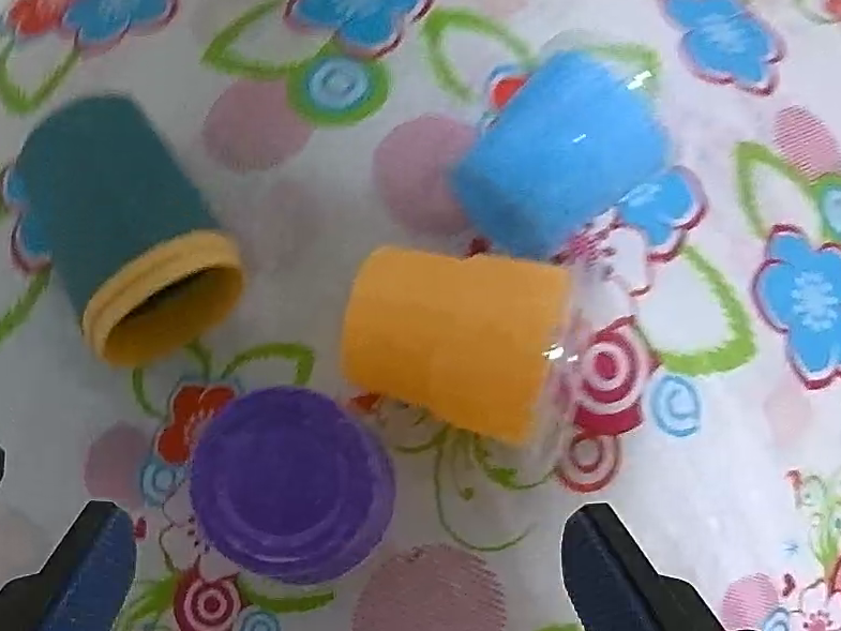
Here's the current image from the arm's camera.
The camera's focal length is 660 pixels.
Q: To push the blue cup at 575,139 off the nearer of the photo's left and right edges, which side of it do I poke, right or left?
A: Left
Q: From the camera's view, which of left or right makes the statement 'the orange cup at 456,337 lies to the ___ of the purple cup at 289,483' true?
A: Right
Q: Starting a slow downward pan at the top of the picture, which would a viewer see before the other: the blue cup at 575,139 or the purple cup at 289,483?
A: The blue cup
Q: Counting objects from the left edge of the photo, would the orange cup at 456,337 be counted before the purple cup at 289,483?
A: No
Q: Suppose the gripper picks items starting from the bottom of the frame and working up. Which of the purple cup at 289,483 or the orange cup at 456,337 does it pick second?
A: The orange cup
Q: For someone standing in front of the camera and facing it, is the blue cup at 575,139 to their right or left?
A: Left
